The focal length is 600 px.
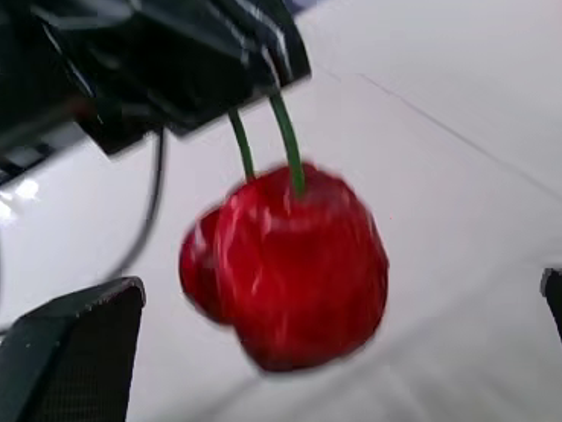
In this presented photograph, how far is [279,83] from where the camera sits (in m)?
0.07

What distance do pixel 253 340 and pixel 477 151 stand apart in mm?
355

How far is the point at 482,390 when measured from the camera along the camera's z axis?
11.43 inches

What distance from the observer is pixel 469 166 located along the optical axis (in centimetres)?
41.6

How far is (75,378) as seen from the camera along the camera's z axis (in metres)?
0.07

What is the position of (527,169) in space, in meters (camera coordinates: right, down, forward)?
(0.162, -0.027, 0.390)

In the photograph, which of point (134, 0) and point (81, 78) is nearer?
point (134, 0)

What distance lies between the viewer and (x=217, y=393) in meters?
0.35

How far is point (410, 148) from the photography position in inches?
18.01

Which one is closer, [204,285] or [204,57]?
[204,57]

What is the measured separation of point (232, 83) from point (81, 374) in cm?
4.0

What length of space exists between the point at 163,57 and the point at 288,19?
0.065ft

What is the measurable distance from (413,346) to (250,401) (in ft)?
0.33

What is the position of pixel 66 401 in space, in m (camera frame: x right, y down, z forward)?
(-0.025, 0.022, 0.067)

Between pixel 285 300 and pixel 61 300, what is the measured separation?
0.04 meters

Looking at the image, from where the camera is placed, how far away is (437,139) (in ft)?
1.49

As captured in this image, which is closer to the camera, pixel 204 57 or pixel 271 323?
pixel 204 57

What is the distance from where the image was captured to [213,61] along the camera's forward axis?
0.251 ft

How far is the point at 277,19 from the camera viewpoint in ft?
0.24

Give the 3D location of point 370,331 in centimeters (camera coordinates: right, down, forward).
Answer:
(1.7, 2.3, 11.4)

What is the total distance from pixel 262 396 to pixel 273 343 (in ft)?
0.82
